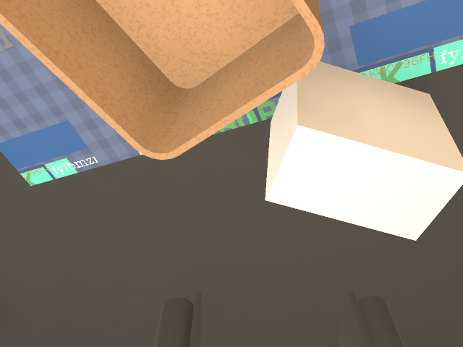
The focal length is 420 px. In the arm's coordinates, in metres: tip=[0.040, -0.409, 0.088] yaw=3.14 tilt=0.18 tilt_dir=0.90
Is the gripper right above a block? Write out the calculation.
Block: pixel (362, 152)
Spot straight below the gripper: (281, 91)
Gap right in the picture ≈ 0.031 m
Gap up in the picture ≈ 0.009 m (measured in the arm's xy plane; from this camera angle, the point appears below the landing spot)
Picture right, in the arm's axes = (cos(yaw), sin(yaw)) = (cos(3.14), sin(3.14)) = (-1.000, 0.002)
Picture up, in the arm's axes = (-sin(yaw), cos(yaw)) = (-0.002, -1.000)
Move = gap right × picture right + gap up × picture up = 0.031 × (-1.000, 0.002) + 0.009 × (-0.002, -1.000) = (-0.031, -0.009) m
New position = tip + move = (0.040, -0.409) + (-0.031, -0.009) = (0.009, -0.418) m
Length of the move = √((-0.031)² + (-0.009)²) = 0.032 m
Lined up (within 0.02 m)? 0.032 ≥ 0.02, so no
